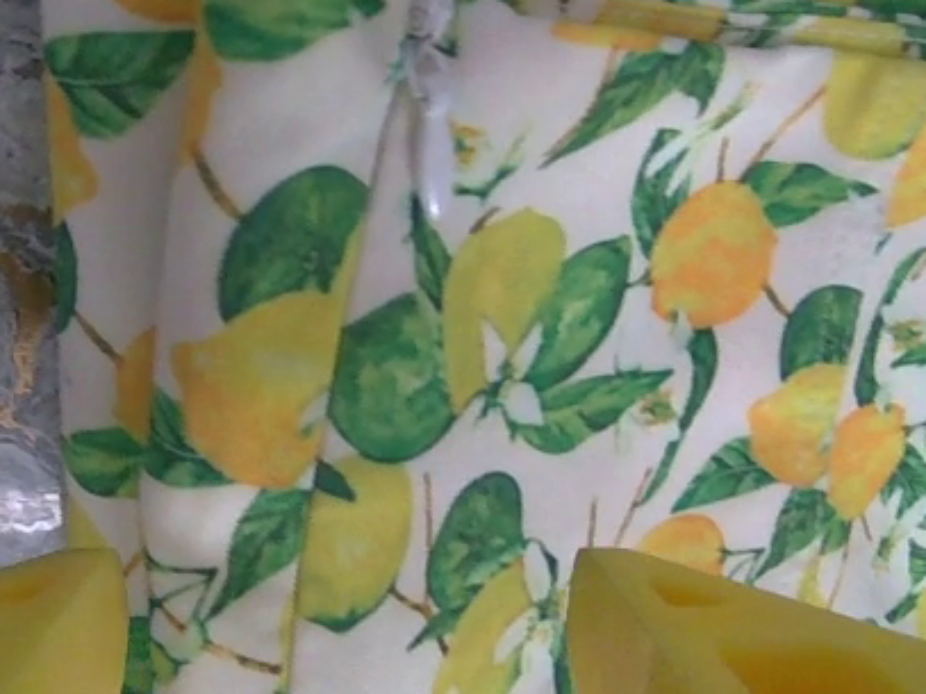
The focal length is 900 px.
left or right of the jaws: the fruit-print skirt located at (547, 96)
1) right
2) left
1) right
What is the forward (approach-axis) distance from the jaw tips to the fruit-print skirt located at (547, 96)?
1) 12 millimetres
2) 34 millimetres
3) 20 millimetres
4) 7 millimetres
2) 34 millimetres
